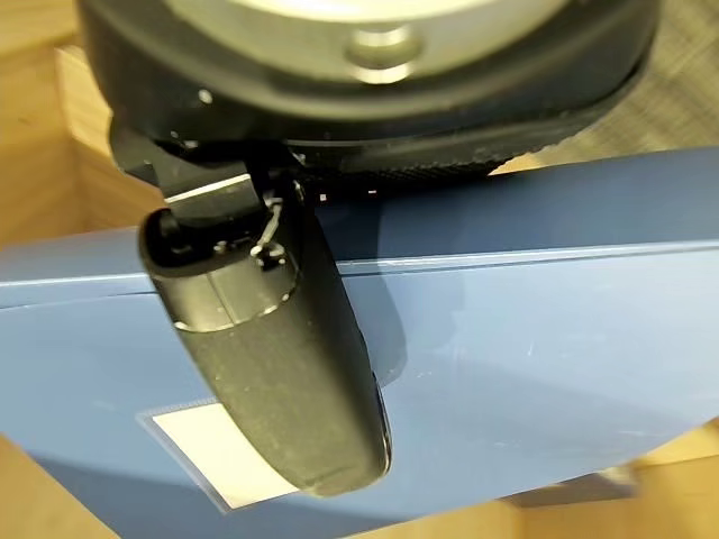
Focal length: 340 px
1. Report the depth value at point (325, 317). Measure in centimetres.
6.1
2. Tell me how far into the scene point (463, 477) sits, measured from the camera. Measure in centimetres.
14.4
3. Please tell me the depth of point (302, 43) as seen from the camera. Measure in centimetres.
4.3
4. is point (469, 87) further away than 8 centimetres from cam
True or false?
false
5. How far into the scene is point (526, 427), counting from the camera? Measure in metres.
0.122
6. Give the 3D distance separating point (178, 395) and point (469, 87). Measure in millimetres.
110
